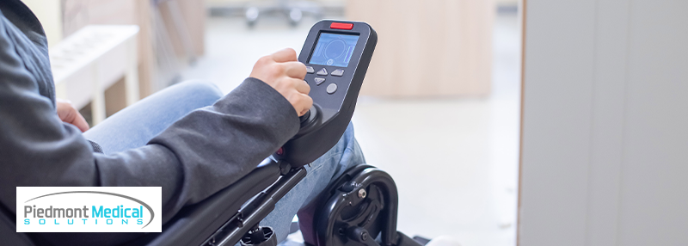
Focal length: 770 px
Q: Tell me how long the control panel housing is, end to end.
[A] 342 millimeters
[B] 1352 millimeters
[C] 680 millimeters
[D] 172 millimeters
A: [D] 172 millimeters
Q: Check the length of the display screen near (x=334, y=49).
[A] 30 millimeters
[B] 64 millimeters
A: [B] 64 millimeters
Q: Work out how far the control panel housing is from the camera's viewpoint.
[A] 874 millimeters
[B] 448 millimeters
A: [A] 874 millimeters
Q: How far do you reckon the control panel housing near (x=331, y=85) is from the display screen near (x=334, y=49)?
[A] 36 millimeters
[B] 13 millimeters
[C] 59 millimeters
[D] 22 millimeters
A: [C] 59 millimeters
